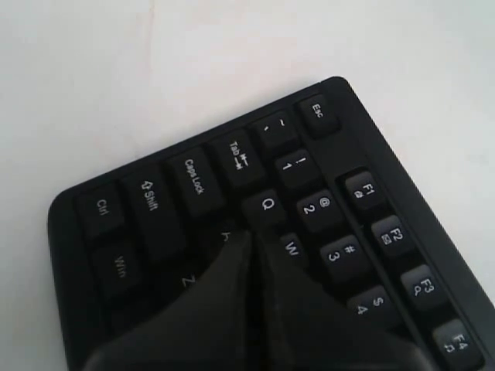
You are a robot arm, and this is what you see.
How big is the gap between the gripper tips and the keyboard seen at 193,178 in inches? Tell me briefly. Around 2.0 inches to the keyboard seen at 193,178.
